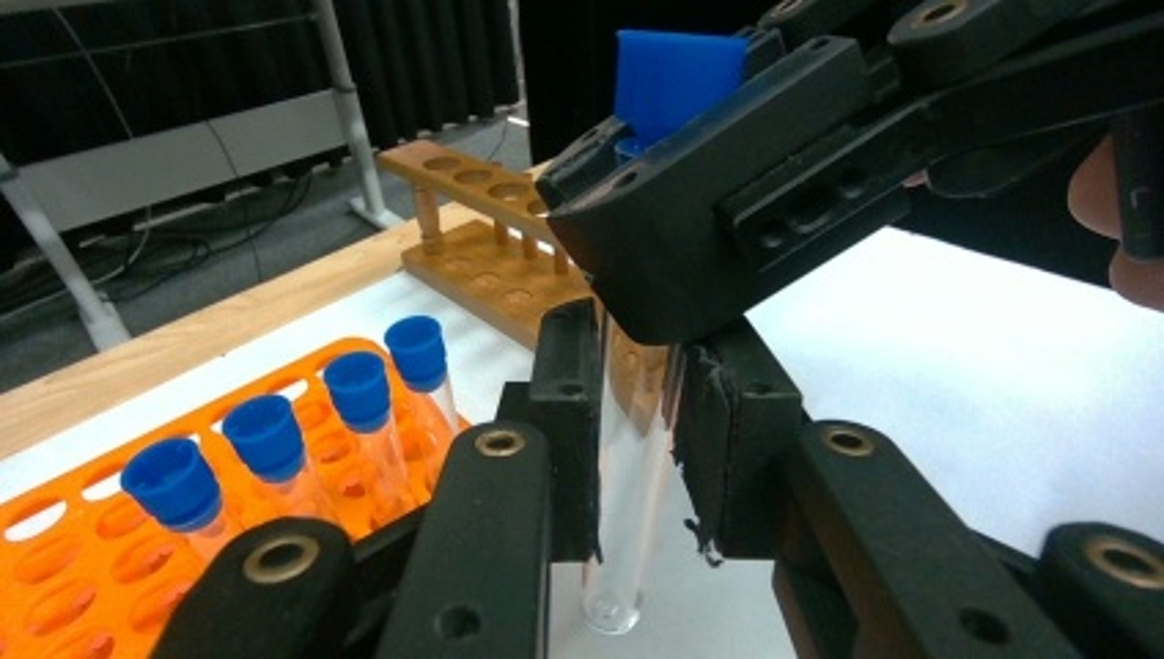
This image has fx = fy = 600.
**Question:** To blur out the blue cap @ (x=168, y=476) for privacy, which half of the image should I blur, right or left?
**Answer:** left

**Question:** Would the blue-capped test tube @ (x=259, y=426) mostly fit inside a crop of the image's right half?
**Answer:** no

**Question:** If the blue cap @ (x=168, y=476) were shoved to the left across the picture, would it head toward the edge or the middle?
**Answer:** the edge

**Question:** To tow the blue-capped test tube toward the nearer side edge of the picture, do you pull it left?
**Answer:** yes

